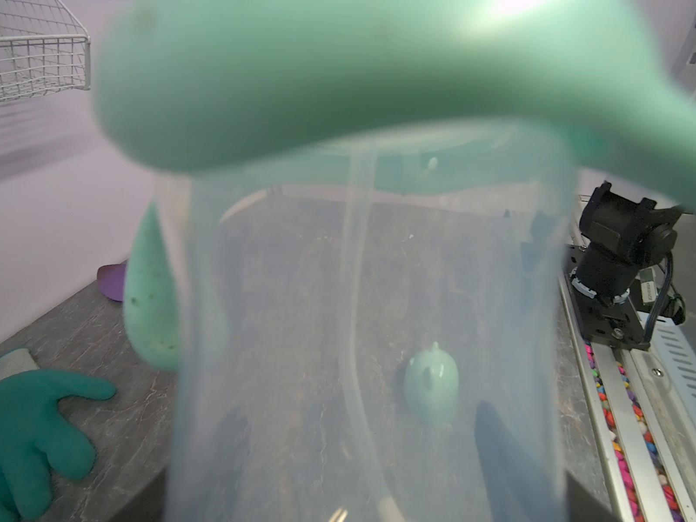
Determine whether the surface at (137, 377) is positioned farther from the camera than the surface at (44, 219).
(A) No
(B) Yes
(A) No
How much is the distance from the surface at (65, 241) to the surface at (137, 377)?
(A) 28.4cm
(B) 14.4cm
(A) 28.4cm
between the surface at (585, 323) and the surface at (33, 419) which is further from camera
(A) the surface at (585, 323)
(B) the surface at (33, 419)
(A) the surface at (585, 323)
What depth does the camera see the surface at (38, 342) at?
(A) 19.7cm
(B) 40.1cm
(B) 40.1cm
